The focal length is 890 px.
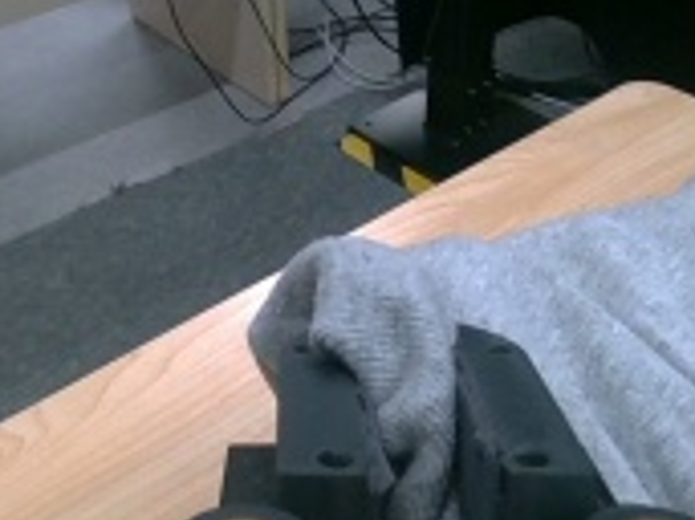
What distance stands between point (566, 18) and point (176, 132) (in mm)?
767

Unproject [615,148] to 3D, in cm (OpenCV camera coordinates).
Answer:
(17.3, -7.1, 59.1)

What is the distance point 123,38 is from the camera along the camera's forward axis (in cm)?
204.5

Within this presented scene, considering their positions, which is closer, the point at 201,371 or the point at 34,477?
the point at 34,477

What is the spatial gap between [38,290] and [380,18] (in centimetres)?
104.9

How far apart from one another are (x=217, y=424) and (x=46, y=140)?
4.745 ft

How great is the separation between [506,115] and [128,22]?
953 millimetres

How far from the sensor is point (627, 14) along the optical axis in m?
1.559

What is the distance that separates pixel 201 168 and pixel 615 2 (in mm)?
779

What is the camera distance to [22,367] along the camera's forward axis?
1250 millimetres

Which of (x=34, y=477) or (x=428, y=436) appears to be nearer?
(x=428, y=436)

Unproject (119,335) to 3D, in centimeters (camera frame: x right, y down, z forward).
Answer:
(-34.2, 11.4, 130.4)

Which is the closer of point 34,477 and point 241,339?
point 34,477

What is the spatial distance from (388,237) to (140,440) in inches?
7.57

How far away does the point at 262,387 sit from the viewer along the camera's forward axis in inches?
16.83

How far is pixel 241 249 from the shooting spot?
146.2 centimetres

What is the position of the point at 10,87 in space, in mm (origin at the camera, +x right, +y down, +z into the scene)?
(-717, -363, 1879)

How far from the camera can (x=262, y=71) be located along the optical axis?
1772 mm

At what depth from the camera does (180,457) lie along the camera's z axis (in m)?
0.395

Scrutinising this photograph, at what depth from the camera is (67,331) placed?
1.309 metres

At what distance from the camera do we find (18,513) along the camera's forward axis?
37.0cm

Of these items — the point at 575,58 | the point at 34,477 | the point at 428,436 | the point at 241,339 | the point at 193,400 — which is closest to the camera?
the point at 428,436

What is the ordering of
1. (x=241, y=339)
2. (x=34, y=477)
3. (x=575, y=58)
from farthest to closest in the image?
1. (x=575, y=58)
2. (x=241, y=339)
3. (x=34, y=477)
